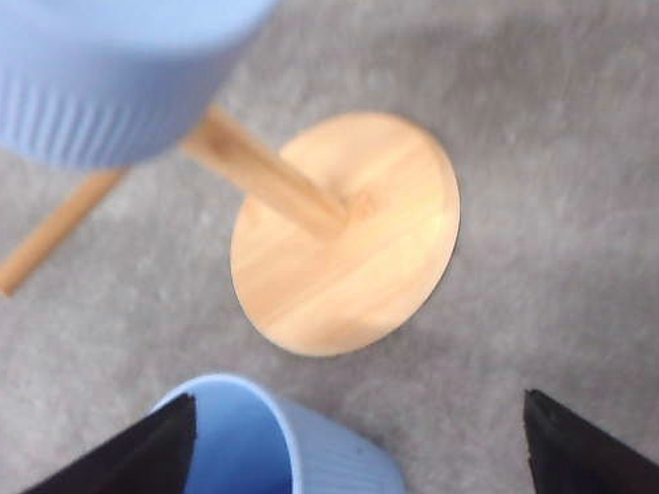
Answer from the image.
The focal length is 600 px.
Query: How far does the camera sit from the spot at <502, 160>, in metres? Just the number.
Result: 0.317
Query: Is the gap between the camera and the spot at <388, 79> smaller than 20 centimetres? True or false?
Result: False.
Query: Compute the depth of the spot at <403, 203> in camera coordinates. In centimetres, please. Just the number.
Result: 32.4
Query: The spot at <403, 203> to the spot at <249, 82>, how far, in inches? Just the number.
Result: 7.7
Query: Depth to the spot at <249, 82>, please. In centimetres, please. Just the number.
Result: 45.8
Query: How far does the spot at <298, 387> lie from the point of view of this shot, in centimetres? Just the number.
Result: 33.1
